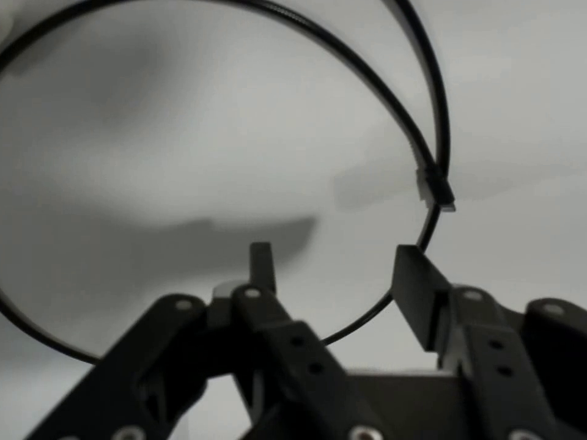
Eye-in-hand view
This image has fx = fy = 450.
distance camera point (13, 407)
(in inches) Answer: The depth is 10.6 in.
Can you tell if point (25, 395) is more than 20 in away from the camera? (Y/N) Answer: N
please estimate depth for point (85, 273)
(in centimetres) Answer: Somewhere near 21.1 cm.
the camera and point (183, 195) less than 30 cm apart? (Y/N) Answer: Y
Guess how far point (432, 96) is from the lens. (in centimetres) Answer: Somewhere near 18.8 cm.
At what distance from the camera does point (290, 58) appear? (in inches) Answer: It's 6.5 in away.
